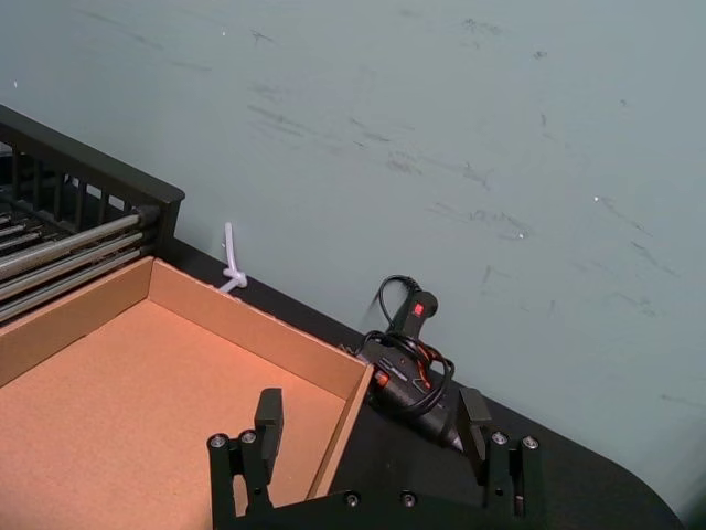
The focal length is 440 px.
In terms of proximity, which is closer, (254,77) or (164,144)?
(254,77)

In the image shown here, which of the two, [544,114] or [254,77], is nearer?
[544,114]

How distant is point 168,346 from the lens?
0.325 m

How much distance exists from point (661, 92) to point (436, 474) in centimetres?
31.8

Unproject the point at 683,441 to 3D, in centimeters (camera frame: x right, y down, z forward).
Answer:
(29.8, 15.4, 39.1)

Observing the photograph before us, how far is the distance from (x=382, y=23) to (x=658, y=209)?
0.260m

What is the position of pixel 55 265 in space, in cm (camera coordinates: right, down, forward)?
(-18.6, -0.4, 26.6)

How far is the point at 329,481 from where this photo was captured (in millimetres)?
230

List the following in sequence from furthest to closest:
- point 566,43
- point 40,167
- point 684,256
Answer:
point 40,167
point 684,256
point 566,43

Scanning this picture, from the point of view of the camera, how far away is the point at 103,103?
0.448 m

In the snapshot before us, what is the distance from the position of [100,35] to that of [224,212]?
0.208 m

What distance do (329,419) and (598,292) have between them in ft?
0.812

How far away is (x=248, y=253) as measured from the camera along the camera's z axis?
1.483 feet

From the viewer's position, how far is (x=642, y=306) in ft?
1.182

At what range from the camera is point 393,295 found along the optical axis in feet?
1.383

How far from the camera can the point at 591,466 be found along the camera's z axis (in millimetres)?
380

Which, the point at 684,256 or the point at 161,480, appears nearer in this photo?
the point at 161,480

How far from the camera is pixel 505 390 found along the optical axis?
421mm

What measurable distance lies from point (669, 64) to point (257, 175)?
1.115 ft

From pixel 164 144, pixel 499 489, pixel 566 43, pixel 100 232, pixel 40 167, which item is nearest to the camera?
pixel 499 489

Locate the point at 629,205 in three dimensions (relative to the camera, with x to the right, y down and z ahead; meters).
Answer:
(0.215, -0.052, 0.338)

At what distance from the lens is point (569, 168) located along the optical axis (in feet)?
1.118

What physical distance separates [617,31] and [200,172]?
374 millimetres
